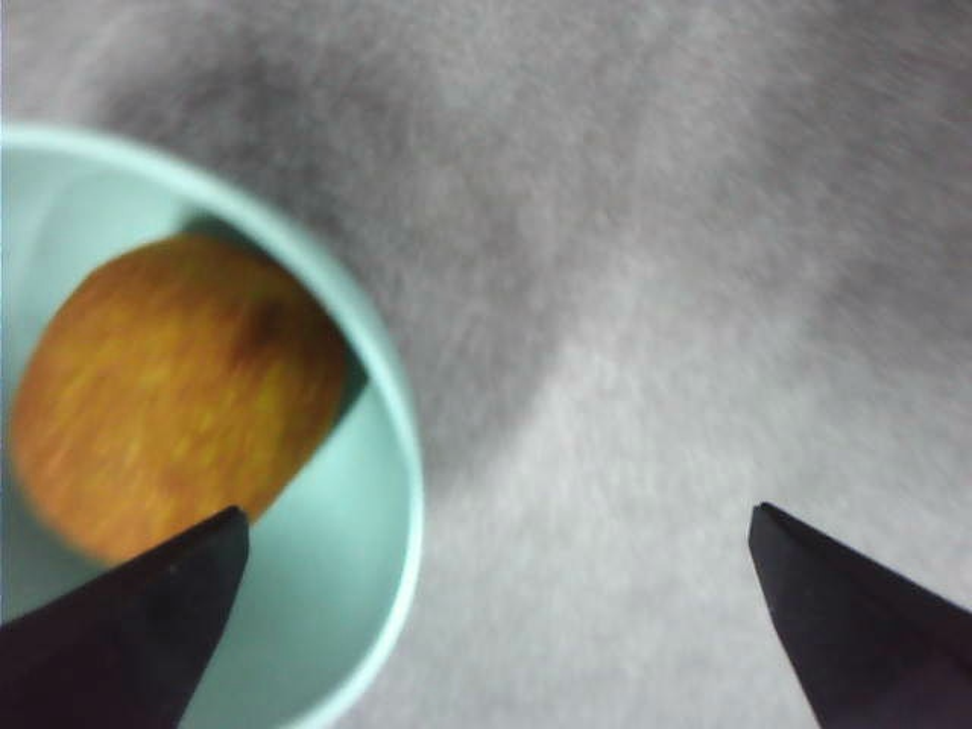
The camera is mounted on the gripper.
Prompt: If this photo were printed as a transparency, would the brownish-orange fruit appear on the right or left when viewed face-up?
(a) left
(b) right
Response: a

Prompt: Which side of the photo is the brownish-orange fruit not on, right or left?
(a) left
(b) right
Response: b

